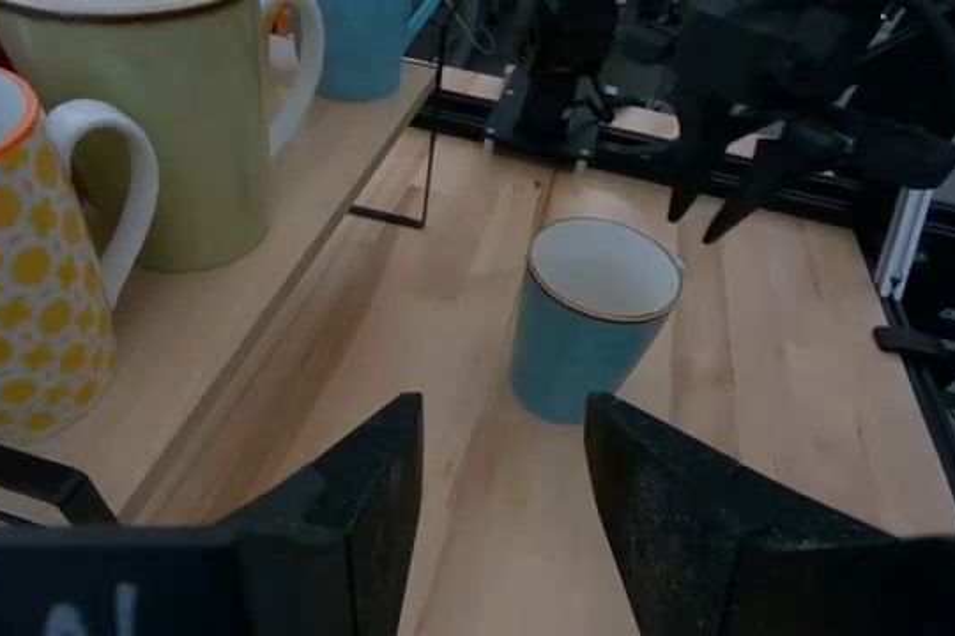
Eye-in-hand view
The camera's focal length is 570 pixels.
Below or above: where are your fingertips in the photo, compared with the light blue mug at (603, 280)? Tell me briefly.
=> In the photo, the fingertips are below the light blue mug at (603, 280).
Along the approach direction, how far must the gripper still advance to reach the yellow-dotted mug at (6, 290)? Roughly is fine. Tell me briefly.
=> Approx. 54mm.
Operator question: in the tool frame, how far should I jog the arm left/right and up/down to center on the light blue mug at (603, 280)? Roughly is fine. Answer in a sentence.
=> Move the gripper 75mm right and 38mm down.
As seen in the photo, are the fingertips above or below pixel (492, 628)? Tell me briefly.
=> The fingertips appear above pixel (492, 628) in the photo.
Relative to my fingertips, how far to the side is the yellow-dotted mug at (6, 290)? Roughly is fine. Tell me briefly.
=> Roughly 137mm left for the yellow-dotted mug at (6, 290).
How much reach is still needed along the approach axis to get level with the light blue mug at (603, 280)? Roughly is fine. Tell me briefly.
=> 237mm more.
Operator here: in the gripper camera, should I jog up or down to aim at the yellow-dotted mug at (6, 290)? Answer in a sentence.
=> Move up in the image.
